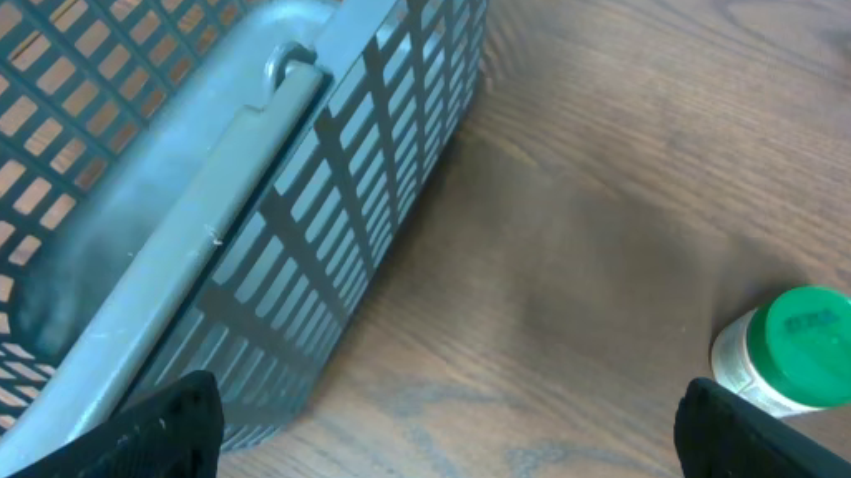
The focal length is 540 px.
Q1. Give the distance from the end effector fingertips to the green-lidded jar at 802,352. (in centimeters) Tell me briefly.
A1. About 28.5 centimetres straight-line.

